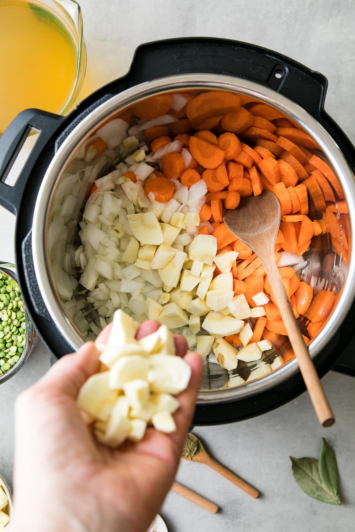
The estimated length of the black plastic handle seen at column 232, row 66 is 14.8 centimetres.
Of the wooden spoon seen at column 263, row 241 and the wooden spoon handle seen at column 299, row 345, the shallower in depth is the wooden spoon handle.
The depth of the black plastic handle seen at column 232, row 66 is 40.2 centimetres.
